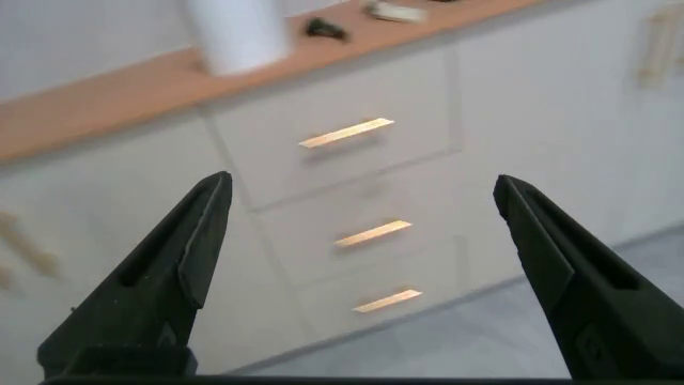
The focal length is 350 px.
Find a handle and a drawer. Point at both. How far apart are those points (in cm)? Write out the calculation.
Handle: at (324, 139), depth ≈ 57.3 cm
Drawer: at (388, 86), depth ≈ 54.3 cm
Difference across the image ≈ 12.8 cm
Depth difference = 57.3 - 54.3 = 3.0 cm
Straight-line distance = sqrt(difference across the image^2 + depth difference^2) = sqrt(12.8^2 + 3.0^2) = 13.1 cm
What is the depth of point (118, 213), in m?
0.576
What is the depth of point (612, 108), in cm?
67.2
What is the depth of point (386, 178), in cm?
64.6
